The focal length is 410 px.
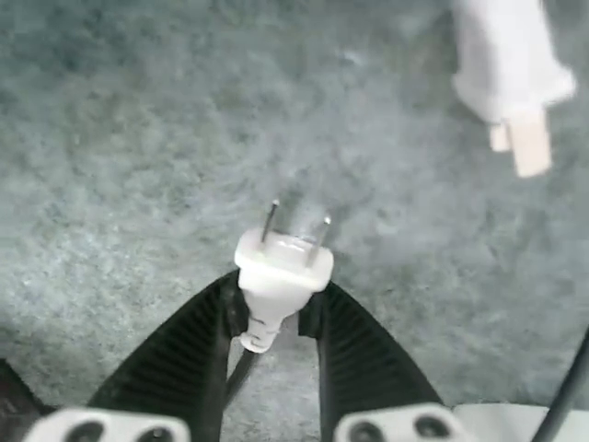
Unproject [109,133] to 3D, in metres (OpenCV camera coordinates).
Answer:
(-0.042, -0.019, 0.091)

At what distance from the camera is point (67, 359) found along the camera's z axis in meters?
0.134

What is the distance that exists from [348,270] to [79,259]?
0.071 meters

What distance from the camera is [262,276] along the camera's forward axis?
106 millimetres

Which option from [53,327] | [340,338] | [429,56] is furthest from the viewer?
[53,327]

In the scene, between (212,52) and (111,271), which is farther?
(111,271)

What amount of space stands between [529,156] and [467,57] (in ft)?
0.087

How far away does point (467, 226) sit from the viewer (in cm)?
10.0

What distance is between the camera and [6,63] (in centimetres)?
8.4

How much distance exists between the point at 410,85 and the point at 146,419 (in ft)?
0.256

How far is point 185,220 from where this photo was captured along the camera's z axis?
102 mm

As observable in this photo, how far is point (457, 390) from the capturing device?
13.3 cm

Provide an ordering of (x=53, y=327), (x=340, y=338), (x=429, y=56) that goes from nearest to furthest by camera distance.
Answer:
(x=429, y=56), (x=340, y=338), (x=53, y=327)

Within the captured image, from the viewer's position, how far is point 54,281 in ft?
0.380

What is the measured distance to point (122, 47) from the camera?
0.265 feet

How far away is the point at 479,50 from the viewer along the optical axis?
7.8 centimetres

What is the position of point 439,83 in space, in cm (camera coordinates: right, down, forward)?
(2.7, -2.7, 8.2)

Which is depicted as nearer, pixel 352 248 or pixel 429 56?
pixel 429 56

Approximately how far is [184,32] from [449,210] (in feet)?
0.224

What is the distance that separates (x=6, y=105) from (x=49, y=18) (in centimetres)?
2.3

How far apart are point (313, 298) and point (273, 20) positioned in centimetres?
6.9

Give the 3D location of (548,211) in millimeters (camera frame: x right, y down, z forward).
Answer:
(57, -2, 96)
